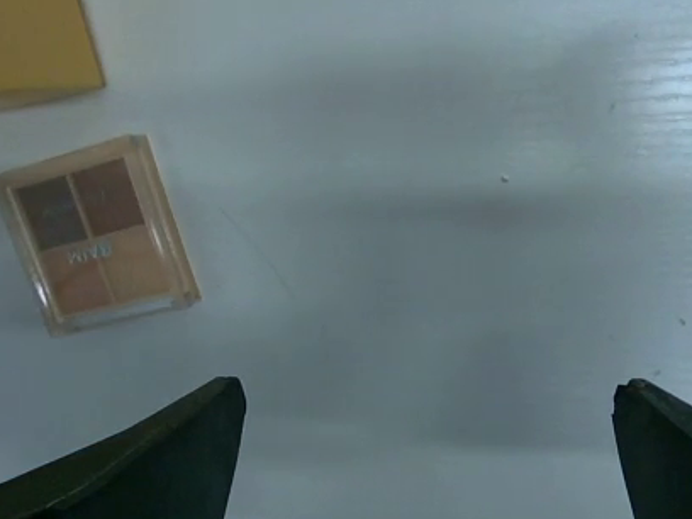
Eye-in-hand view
> In the direction the gripper is pointing, how far off is the square glitter palette at (x=85, y=212) (meters)?
About 0.114 m.
> On which side, left or right, of the fingers is the square glitter palette at (x=85, y=212)?
Left, as far as I can tell.
